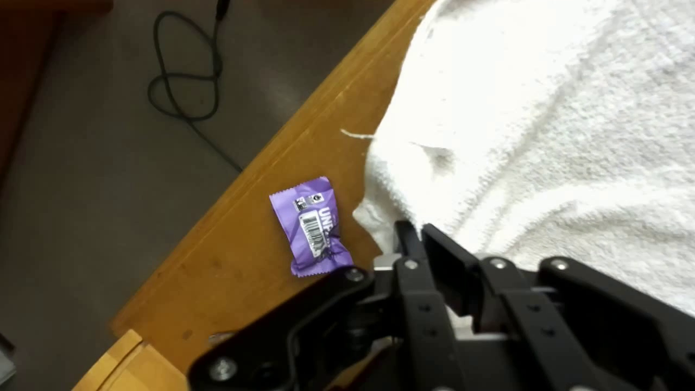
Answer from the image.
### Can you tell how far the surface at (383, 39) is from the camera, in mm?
234 mm

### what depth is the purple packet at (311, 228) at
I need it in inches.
10.9 in

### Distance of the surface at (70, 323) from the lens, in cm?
199.7 cm

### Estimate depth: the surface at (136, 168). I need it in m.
1.425 m

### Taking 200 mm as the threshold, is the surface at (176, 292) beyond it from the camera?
Yes

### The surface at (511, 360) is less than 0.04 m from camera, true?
No

